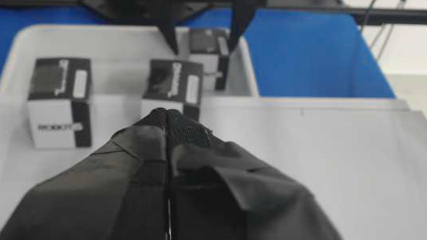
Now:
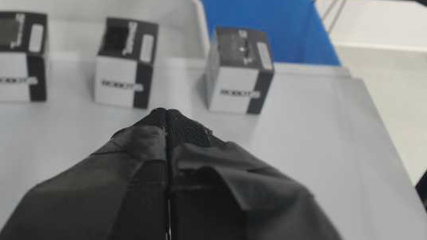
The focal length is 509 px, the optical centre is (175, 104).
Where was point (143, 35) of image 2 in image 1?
[188, 76]
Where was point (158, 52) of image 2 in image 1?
[204, 93]
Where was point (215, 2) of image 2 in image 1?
[258, 37]
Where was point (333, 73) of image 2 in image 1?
[389, 106]
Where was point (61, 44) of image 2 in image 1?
[105, 87]
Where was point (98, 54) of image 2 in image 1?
[143, 97]
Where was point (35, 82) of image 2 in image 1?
[80, 127]
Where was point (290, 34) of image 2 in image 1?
[339, 67]
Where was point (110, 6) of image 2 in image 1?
[154, 47]
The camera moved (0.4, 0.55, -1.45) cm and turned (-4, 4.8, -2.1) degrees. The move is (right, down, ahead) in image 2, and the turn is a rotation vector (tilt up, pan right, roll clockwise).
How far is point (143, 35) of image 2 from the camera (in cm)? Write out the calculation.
In image 1: (188, 76)
Lens distortion: small
Without the rotation = (188, 76) rotated by (4, -4.8, 2.1) degrees = (147, 40)
Parallax in y = 40 - 35 = 5 px, too small to triangulate
Depth by eye ≈ 43.1 cm
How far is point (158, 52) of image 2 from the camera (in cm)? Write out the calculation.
In image 1: (204, 93)
Lens distortion: small
Without the rotation = (204, 93) rotated by (4, -4.8, 2.1) degrees = (162, 58)
Parallax in y = 58 - 52 = 6 px, too small to triangulate
Depth by eye ≈ 60.4 cm
